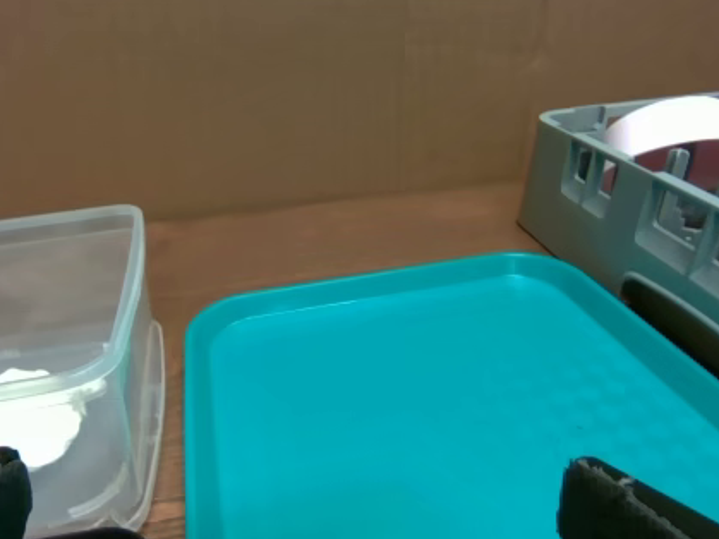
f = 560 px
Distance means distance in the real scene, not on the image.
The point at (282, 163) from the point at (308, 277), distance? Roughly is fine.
About 17 cm

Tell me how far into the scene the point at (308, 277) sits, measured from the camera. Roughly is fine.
About 49 cm

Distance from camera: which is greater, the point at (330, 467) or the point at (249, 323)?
The point at (249, 323)

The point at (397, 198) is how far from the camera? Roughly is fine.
About 63 cm

